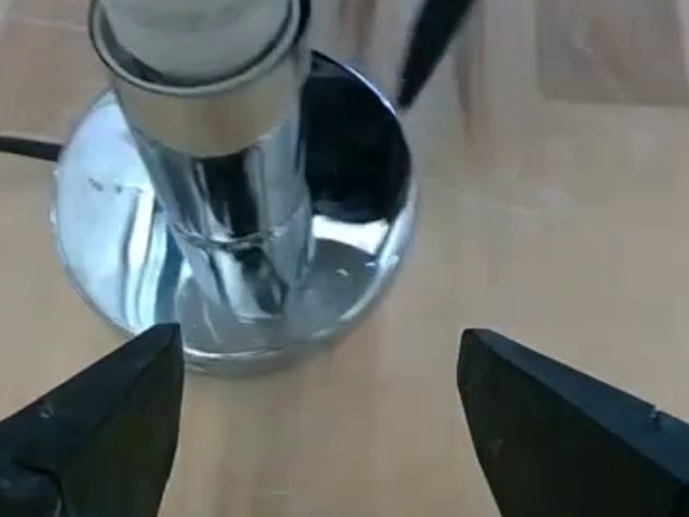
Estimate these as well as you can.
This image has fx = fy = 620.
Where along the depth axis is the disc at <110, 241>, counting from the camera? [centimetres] That's 16.6 cm.
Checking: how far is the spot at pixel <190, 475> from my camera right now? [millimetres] 158 mm or so.
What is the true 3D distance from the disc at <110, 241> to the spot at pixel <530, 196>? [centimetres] Somewhere around 12.3 cm.
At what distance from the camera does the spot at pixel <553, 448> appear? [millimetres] Somewhere near 79 mm.
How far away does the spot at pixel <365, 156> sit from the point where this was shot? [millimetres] The camera is 185 mm from the spot at pixel <365, 156>.
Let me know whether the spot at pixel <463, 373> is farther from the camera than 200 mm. No
